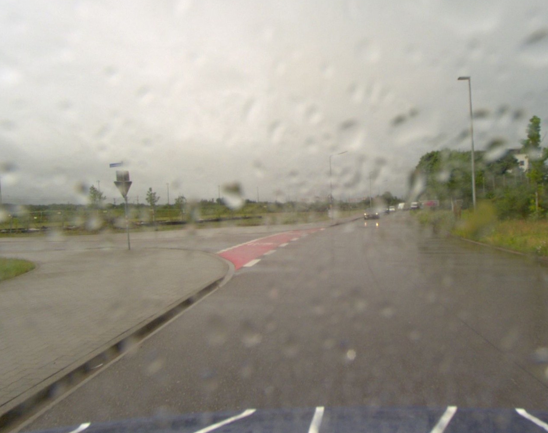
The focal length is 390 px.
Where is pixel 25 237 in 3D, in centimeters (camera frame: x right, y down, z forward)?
(-1888, 164, 3292)

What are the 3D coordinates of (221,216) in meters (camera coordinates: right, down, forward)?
(-9.69, -0.01, 78.98)

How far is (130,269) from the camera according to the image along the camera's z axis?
11.9 metres

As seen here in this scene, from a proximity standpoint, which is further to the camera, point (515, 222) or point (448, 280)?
point (515, 222)

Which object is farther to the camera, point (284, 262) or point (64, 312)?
point (284, 262)

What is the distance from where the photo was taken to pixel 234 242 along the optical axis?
20.4 m

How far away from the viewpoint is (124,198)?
701 inches

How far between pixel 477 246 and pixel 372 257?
5.50 m

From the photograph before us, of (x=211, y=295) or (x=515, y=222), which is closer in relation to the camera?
(x=211, y=295)

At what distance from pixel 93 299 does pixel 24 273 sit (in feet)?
15.3

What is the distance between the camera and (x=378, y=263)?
11.4 metres

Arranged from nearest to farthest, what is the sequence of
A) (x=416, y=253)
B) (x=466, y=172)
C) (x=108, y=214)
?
(x=416, y=253) < (x=108, y=214) < (x=466, y=172)

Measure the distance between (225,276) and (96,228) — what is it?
3145cm

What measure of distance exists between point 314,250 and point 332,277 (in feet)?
18.8

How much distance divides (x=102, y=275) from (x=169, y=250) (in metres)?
6.95

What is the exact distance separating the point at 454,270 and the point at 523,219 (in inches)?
519

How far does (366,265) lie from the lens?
11149mm

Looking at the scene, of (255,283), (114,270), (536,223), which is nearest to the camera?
(255,283)

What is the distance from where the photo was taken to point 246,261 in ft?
44.3

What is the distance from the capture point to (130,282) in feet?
32.0

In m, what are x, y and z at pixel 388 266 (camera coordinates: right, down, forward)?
(3.31, 1.42, 10.87)

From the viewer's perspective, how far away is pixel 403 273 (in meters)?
9.53

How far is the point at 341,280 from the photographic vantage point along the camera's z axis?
29.6ft
